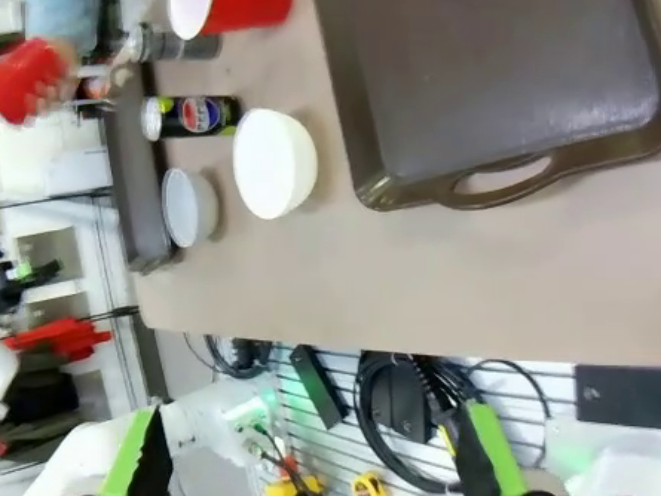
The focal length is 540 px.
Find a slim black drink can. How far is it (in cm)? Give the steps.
Location: (183, 116)
Edge pixels: (191, 97), (192, 137)
Apparent size = √((192 - 191)² + (137 - 97)²) = 40 px
Real size ≈ 4.8 cm
Depth = focal length × real size / apparent size = 540 × 4.8 / 40 = 64.8 cm
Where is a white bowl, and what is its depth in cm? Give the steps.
Location: (275, 153)
Edge pixels: (275, 112), (275, 217)
Apparent size = 217 - 112 = 105 px
Real size ≈ 10.6 cm
Depth = focal length × real size / apparent size = 540 × 10.6 / 105 = 54.5 cm
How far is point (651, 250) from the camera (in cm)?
28.4
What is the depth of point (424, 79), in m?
0.405
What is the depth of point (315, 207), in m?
0.564
